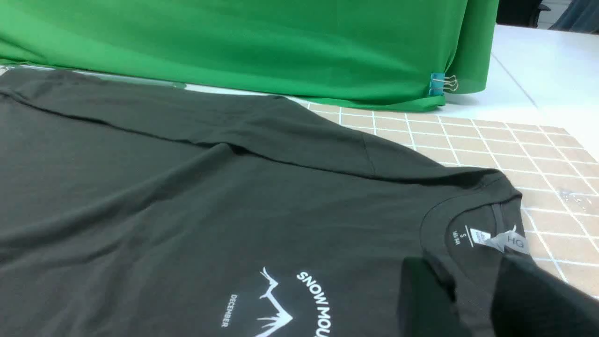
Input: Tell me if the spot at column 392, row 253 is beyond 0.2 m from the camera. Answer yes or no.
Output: yes
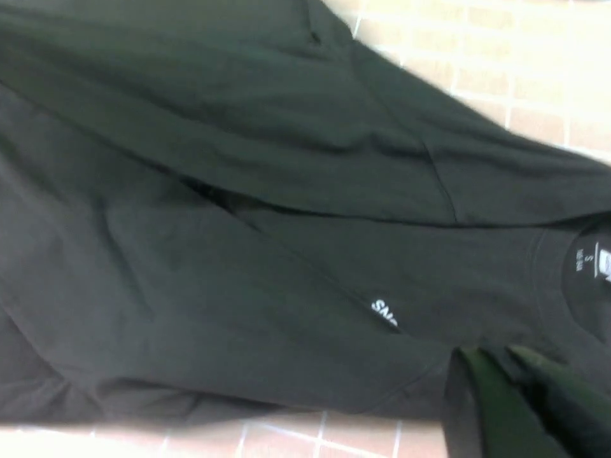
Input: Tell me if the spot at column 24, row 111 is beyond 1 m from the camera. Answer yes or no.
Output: no
